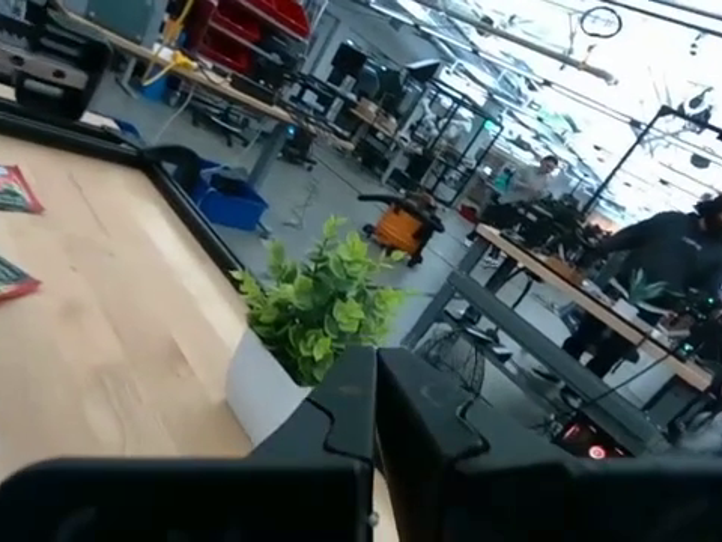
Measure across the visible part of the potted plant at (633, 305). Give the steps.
Actual size ≈ 18.7 cm
Endpoints: (626, 319), (647, 283)
Size in the image = sqrt((647 - 626)^2 + (319 - 283)^2) = 42 px
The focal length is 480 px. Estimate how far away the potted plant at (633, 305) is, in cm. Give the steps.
Depth = focal length * actual size / size in the image = 480 * 18.7 / 42 = 213.7 cm
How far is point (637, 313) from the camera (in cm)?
216.1
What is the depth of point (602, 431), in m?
1.901
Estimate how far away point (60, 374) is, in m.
0.312
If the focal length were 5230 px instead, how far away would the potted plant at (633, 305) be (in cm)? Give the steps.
Depth = focal length * actual size / size in the image = 5230 * 18.7 / 42 = 2328.6 cm
